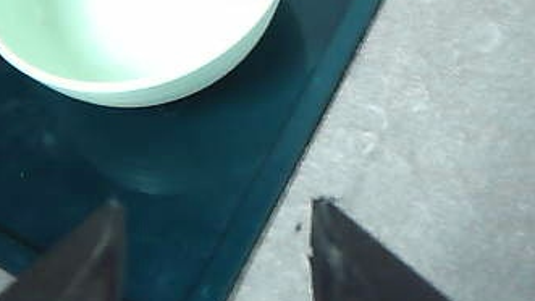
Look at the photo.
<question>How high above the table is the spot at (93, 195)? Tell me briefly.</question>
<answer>Its height is 0.0 centimetres.</answer>
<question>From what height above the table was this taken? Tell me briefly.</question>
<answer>It's 29.3 centimetres up.</answer>
